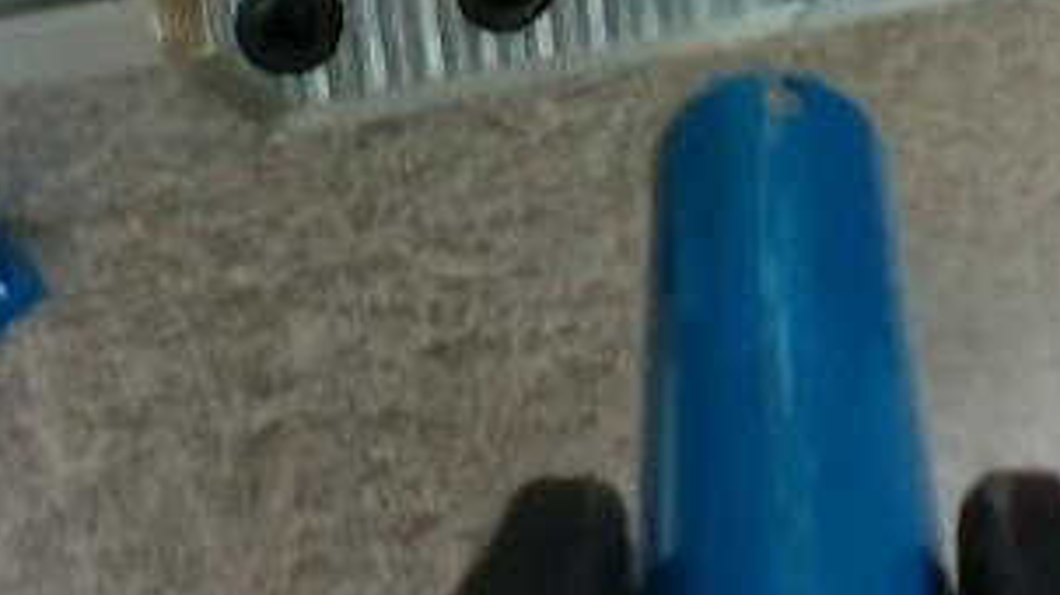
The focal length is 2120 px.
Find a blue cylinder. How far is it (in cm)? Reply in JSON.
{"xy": [792, 561], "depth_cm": 10.3}
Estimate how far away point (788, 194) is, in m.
0.134
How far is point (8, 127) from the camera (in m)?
0.253
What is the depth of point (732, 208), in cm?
13.3
